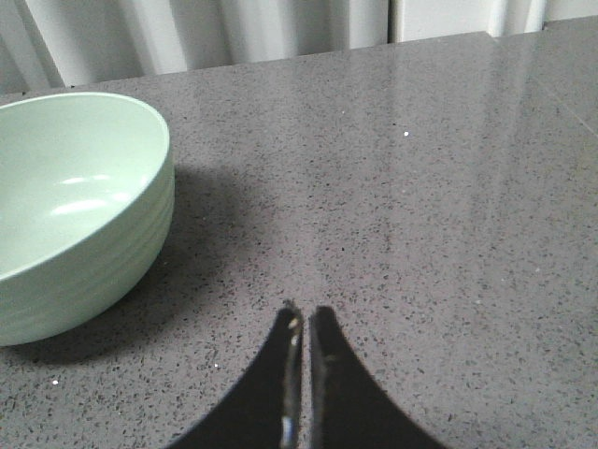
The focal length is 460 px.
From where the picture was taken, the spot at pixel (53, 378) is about 27 cm away.
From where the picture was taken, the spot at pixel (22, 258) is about 34 cm away.
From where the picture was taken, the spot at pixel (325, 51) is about 62 cm away.
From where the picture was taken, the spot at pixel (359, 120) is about 46 cm away.
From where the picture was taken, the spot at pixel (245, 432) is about 7 cm away.
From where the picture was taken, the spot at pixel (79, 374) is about 27 cm away.
